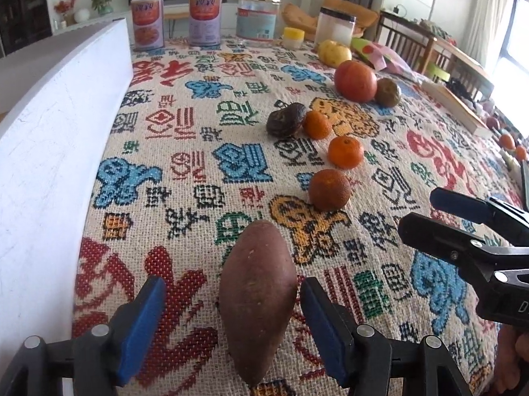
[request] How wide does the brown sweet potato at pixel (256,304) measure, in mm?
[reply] Around 36 millimetres, I'd say.
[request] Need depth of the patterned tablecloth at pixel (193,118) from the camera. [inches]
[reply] Roughly 9.7 inches.
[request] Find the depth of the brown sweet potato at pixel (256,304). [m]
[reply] The camera is 0.105 metres from the brown sweet potato at pixel (256,304).
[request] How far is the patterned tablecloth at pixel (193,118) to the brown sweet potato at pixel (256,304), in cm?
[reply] roughly 20.8 centimetres
